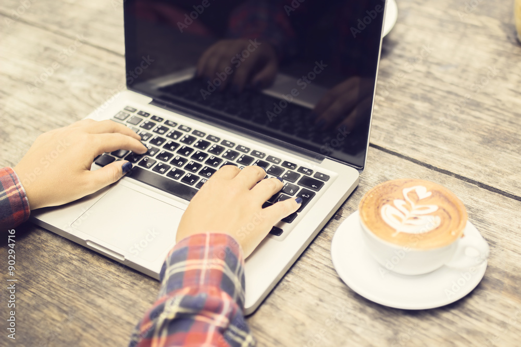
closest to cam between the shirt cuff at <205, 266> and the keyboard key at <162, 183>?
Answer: The shirt cuff is the nearer one.
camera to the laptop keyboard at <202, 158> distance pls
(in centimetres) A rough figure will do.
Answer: I'd say 78 cm.
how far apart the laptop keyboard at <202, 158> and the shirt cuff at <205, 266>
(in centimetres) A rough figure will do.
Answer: The distance is about 18 cm.
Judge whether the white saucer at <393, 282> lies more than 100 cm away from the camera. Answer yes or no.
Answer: No.
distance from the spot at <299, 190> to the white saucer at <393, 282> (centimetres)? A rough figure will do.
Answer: Best guess: 14 cm.
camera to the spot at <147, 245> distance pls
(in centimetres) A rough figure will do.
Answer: The camera is 69 cm from the spot at <147, 245>.
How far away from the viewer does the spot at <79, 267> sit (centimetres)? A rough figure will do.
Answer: Looks like 70 cm.
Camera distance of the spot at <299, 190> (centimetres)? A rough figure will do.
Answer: It's about 73 cm away.
